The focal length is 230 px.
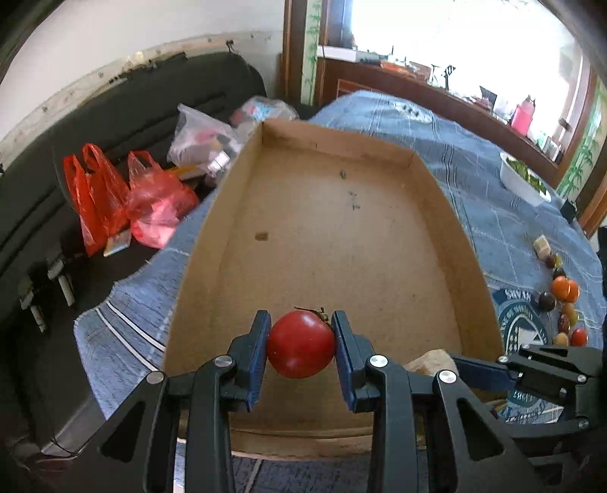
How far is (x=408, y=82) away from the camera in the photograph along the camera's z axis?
655mm

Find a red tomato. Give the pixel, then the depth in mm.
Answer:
(302,343), 94 mm

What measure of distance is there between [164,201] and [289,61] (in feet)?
3.59

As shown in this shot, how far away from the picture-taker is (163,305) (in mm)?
134

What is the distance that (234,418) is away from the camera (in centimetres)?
10.1

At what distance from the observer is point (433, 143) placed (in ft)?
1.07

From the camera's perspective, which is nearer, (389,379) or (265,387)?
(389,379)

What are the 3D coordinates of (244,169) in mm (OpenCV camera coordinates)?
(-52, -79, 199)

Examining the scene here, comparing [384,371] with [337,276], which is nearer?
[384,371]

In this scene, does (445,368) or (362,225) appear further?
(362,225)

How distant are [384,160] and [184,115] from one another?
65.2 cm

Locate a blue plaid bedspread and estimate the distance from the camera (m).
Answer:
(493,197), 0.285 m

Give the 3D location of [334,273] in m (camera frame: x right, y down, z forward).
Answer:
(0.023, 0.012, 0.165)

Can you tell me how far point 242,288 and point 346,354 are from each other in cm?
8.6

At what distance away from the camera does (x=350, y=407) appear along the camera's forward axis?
67 mm

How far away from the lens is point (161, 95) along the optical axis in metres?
0.63

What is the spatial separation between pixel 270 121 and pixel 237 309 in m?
0.22

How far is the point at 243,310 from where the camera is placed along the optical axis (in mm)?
139

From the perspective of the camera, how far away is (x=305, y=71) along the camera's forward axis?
1.06m
